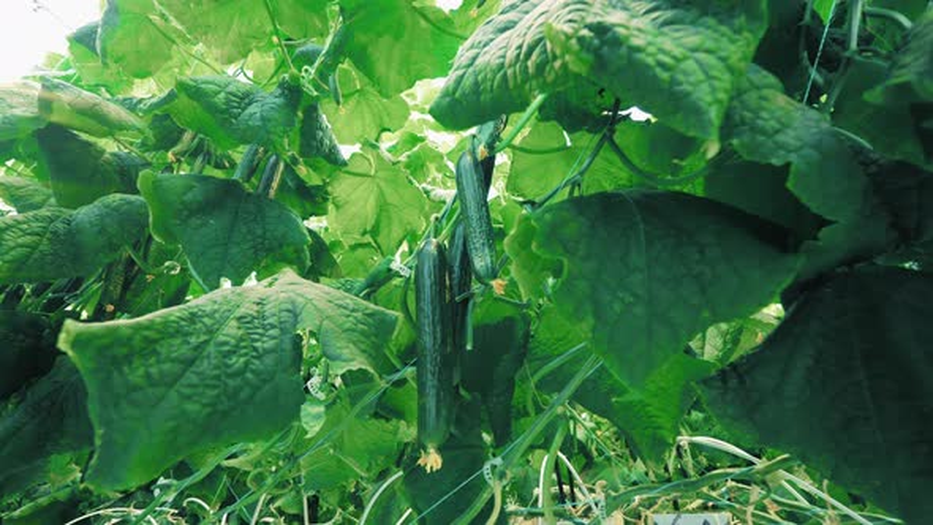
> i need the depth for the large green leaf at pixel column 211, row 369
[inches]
Close to 21.5 in.
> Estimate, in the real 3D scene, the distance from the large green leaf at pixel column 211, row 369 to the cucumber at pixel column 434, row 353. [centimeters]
Estimated: 18.8 cm.
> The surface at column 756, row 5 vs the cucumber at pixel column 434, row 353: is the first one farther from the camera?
no
